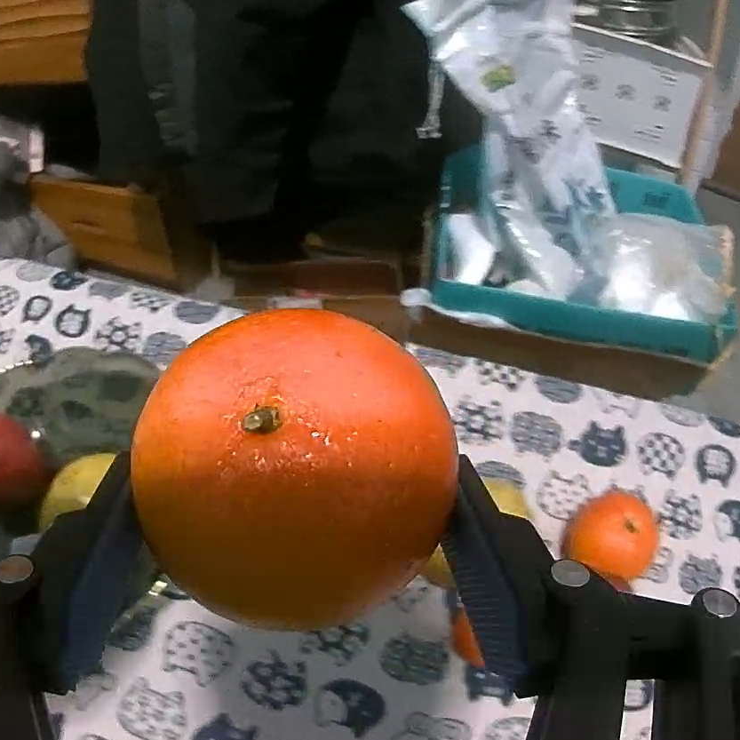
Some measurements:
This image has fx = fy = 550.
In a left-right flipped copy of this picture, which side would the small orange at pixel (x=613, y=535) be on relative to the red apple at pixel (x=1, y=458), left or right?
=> Left
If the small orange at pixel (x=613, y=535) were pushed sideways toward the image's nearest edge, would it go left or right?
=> Right
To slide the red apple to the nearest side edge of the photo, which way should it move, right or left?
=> Left
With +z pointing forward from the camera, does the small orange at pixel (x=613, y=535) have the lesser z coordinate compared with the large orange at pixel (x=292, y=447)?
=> No
